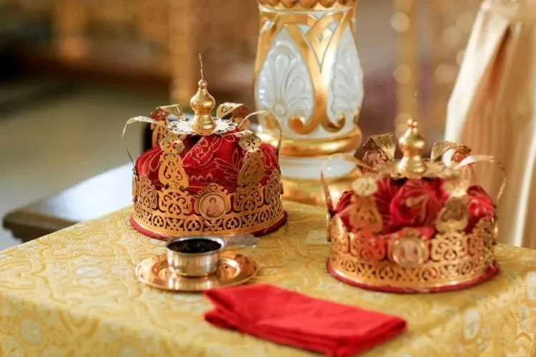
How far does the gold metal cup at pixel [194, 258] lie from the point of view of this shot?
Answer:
~1.86 m
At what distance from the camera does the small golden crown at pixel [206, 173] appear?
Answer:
~2.00 m
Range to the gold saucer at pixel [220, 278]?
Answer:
~1.87 m
